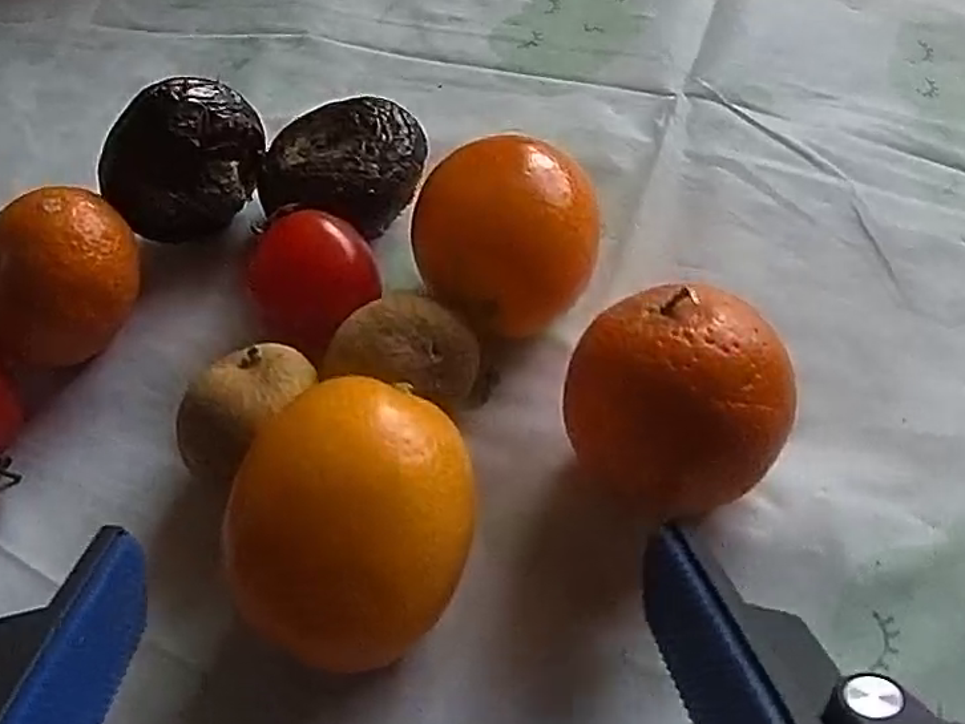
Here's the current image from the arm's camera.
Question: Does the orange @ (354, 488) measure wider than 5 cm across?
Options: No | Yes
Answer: No

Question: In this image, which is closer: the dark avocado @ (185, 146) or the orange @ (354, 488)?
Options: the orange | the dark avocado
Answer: the orange

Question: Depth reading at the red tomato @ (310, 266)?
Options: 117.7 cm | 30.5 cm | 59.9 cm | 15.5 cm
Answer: 15.5 cm

